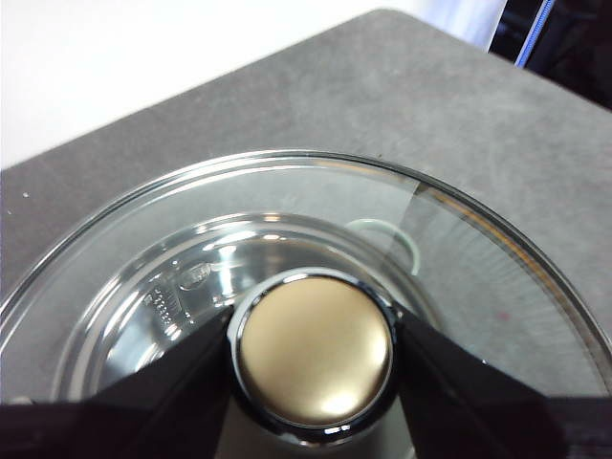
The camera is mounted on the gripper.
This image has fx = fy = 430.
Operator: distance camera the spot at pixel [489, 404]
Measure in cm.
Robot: 7.5
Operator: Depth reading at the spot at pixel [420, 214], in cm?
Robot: 19.9
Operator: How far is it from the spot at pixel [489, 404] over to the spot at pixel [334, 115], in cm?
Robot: 59.8
